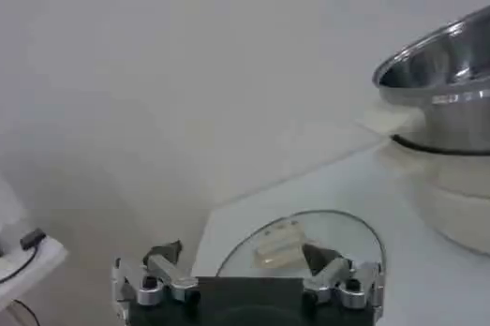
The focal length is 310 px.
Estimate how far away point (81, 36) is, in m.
0.690
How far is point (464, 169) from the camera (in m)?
0.308
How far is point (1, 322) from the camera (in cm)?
108.6
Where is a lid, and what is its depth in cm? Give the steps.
Position in the image: (289, 241)
Edges: (226, 257), (375, 232)
Size in pixels = √((375 - 226)² + (257 - 232)²) = 151 px
Actual size ≈ 27.5 cm
Distance = focal length × actual size / size in pixels = 310 × 27.5 / 151 = 56.5 cm
